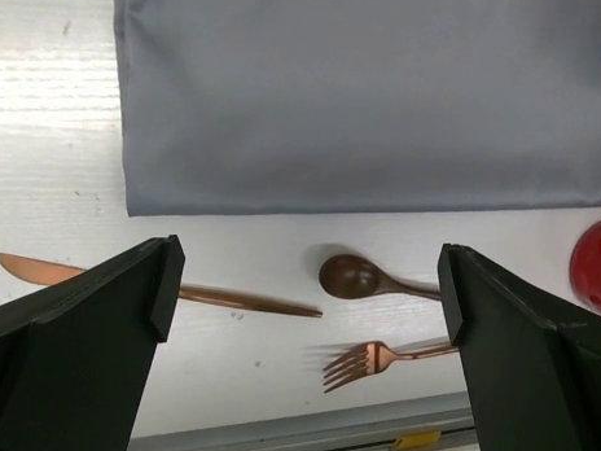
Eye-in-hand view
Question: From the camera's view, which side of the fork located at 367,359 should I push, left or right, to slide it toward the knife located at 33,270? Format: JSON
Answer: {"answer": "right"}

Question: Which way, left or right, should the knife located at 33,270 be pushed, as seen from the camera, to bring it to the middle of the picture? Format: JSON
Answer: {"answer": "right"}

